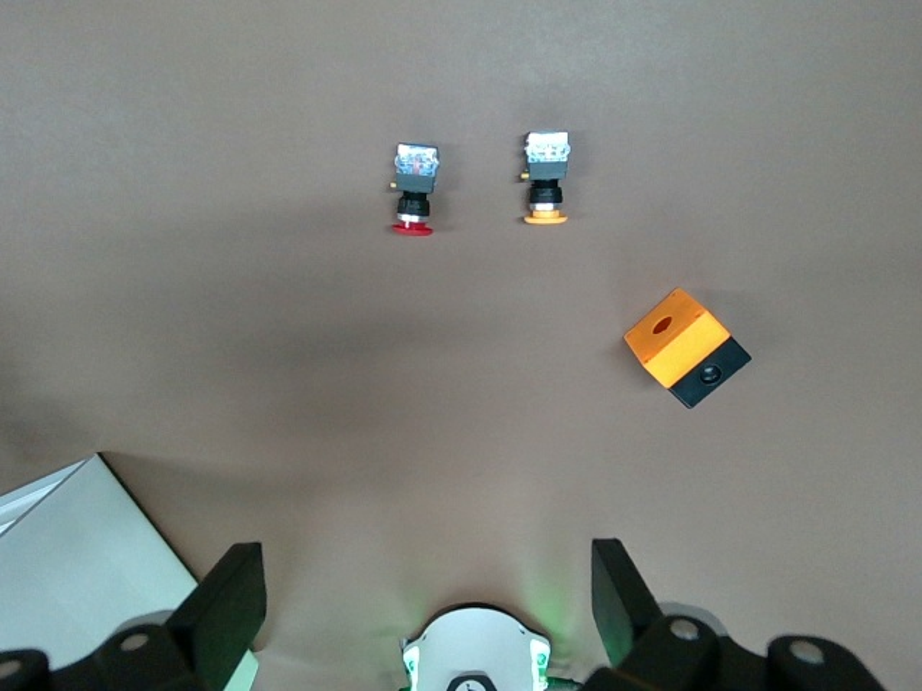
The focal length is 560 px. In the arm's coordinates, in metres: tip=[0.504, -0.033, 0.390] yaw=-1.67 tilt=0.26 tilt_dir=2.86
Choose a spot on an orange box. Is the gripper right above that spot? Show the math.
Orange box: pixel (685, 347)
Going straight down, the gripper lands at: (467, 259)
Error right in the image ≈ 0.189 m
Error up in the image ≈ -0.062 m
Image right, in the arm's axes = (cos(yaw), sin(yaw)) = (cos(-1.67), sin(-1.67)) = (-0.099, -0.995)
Image up, in the arm's axes = (-sin(yaw), cos(yaw)) = (0.995, -0.099)
Move = error right × image right + error up × image up = 0.189 × (-0.099, -0.995) + (-0.062) × (0.995, -0.099) = (-0.080, -0.182) m
Goal = tip + move = (0.504, -0.033) + (-0.080, -0.182) = (0.424, -0.215) m
Distance to move = √((-0.080)² + (-0.182)²) = 0.199 m
Lined up (within 0.02 m)? 0.199 ≥ 0.02, so no
